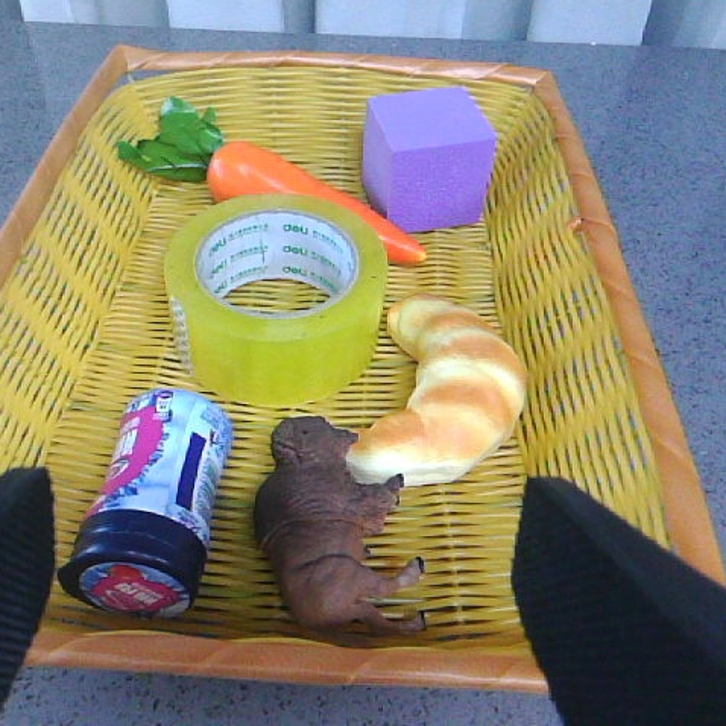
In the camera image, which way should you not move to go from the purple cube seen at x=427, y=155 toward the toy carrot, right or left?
Right

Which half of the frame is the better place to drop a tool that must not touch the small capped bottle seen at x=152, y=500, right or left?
Right

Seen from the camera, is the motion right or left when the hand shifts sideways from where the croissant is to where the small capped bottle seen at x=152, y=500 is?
Left

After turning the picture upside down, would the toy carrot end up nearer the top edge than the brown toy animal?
No

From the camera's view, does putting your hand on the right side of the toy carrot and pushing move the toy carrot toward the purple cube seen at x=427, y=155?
No

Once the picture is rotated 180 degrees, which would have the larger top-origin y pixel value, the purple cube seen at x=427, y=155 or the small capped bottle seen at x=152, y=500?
The purple cube

